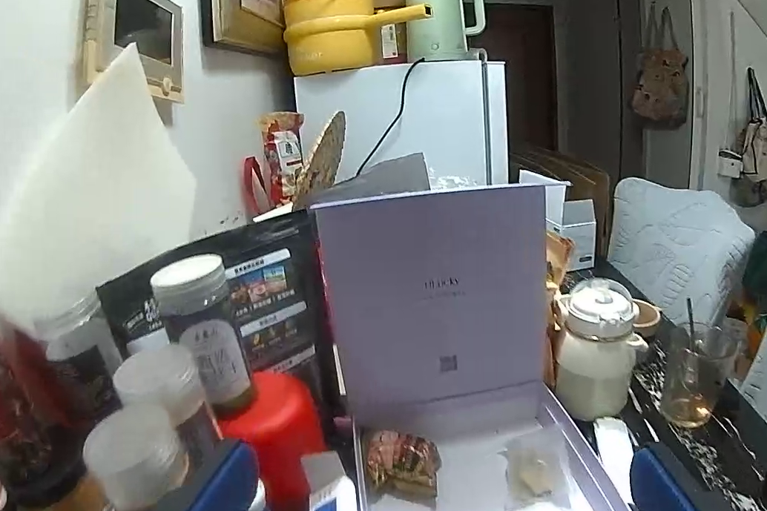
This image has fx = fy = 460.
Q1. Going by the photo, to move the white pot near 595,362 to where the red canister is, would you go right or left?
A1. left

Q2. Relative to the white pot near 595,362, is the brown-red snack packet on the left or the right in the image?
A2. left

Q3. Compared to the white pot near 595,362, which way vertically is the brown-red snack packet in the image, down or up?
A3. down

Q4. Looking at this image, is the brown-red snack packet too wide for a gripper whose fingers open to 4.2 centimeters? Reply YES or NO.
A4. YES

